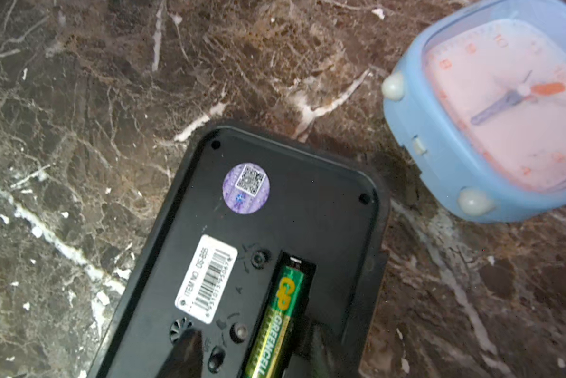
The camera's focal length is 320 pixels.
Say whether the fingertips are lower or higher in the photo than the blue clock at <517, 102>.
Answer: lower
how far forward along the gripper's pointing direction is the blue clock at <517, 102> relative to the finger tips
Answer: roughly 7.8 cm
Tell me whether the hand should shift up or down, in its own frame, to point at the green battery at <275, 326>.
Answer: down
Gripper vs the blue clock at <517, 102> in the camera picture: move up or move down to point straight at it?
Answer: up
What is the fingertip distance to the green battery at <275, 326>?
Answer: roughly 4.3 cm
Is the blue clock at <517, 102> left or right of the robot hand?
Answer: right
